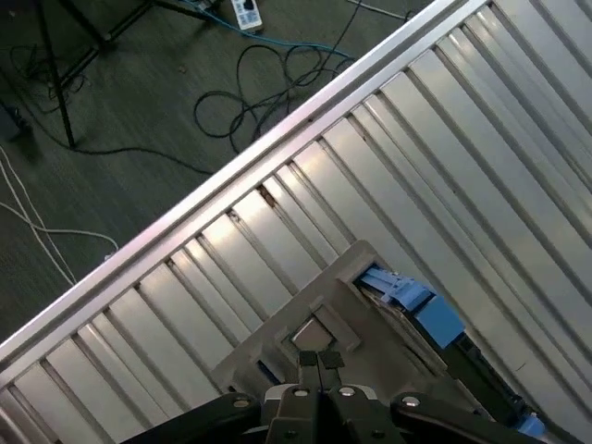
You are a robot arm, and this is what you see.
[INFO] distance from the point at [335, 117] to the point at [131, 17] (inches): 43.7
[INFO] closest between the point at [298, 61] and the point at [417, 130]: point at [417, 130]
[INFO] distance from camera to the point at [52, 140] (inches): 47.2
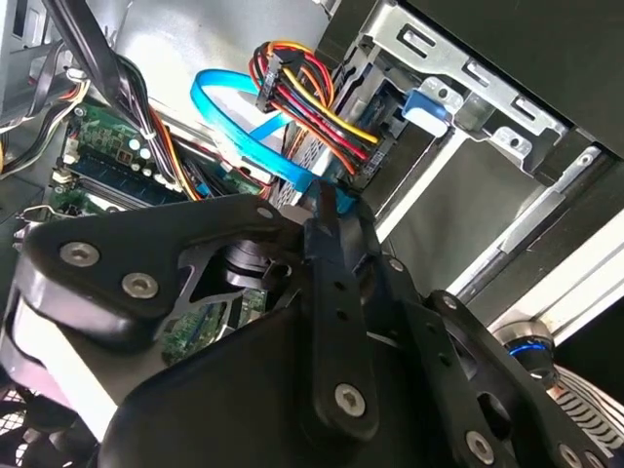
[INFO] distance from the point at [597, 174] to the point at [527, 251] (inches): 1.5
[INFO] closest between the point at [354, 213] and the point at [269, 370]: point at [269, 370]
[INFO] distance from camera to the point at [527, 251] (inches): 6.1
